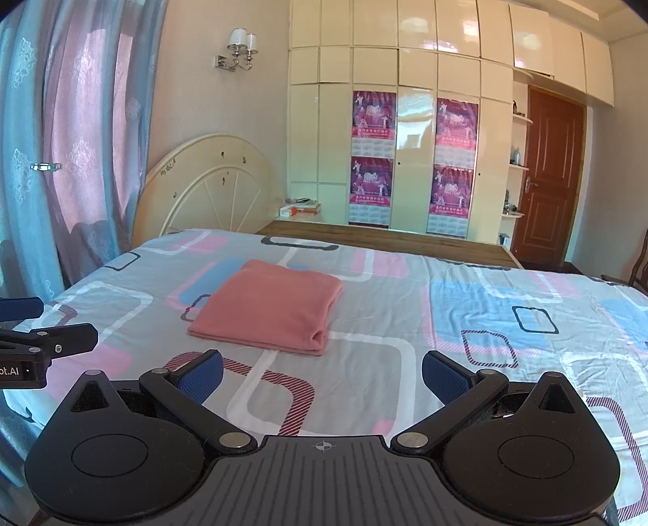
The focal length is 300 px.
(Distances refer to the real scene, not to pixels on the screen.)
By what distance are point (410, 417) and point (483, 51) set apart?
3.100m

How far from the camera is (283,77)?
2.330m

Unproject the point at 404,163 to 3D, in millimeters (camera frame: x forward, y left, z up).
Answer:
(2577, -764, 1047)

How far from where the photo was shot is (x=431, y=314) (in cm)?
55.6

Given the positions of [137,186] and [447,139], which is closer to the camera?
[137,186]

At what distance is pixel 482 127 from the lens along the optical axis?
7.345 ft

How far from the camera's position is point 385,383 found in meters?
0.395

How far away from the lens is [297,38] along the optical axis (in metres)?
2.241

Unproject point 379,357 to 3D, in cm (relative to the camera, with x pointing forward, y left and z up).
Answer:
(44.7, -8.9, -12.3)

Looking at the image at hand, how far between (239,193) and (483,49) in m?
2.583

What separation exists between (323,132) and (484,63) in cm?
174.5

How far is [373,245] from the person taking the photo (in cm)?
208.0

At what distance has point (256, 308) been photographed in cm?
52.5

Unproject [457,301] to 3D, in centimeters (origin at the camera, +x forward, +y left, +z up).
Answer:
(60.0, -29.1, -5.2)

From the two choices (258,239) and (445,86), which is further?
(445,86)

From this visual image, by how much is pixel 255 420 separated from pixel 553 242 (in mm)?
3824

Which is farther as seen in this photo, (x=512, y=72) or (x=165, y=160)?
(x=512, y=72)

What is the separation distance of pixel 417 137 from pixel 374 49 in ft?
3.142

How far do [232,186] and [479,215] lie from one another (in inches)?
87.91

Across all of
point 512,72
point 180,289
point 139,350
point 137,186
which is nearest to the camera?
point 139,350

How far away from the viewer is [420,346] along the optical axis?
0.468 m

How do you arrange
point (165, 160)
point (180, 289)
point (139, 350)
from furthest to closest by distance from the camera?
point (165, 160) → point (180, 289) → point (139, 350)

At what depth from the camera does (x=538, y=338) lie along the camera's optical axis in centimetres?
46.7
